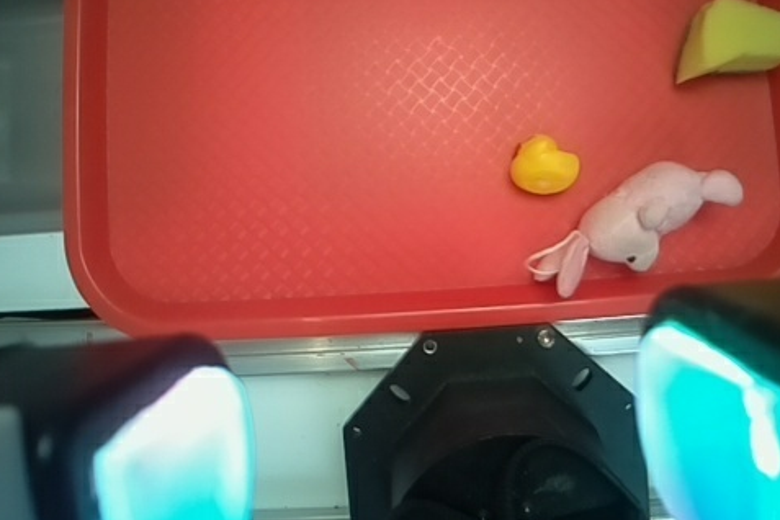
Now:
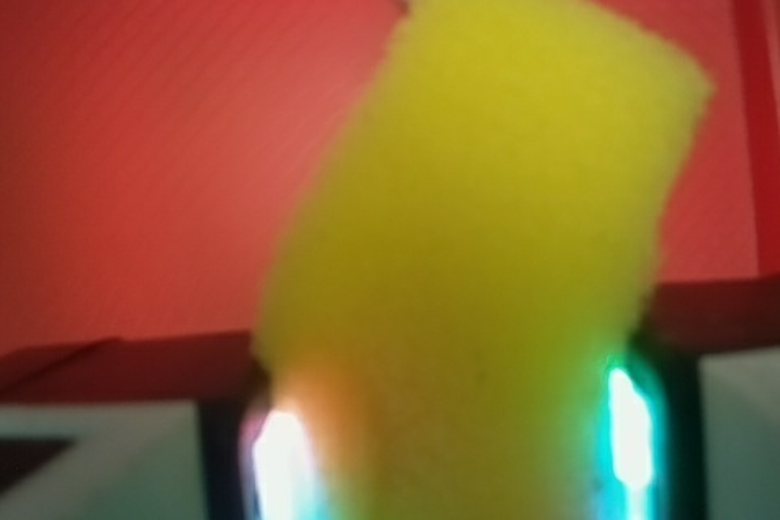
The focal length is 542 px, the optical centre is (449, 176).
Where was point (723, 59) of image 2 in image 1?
out of view
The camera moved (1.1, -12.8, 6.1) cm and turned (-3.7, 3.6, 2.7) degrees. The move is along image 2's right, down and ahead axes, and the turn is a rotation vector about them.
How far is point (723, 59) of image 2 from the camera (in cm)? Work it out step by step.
Same point in image 1: out of view, so can't triangulate
Depth by eye ≈ 24.7 cm
